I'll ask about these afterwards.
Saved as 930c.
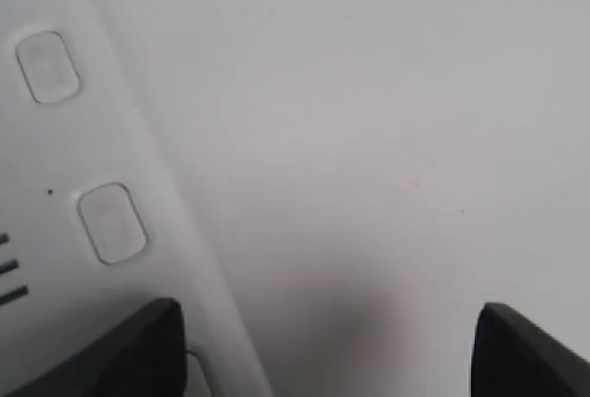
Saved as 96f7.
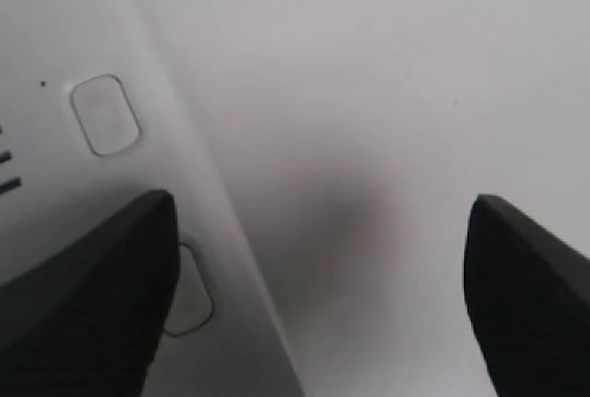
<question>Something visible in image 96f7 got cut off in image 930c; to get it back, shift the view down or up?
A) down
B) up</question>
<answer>A) down</answer>
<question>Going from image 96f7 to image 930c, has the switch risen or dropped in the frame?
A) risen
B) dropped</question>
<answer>B) dropped</answer>
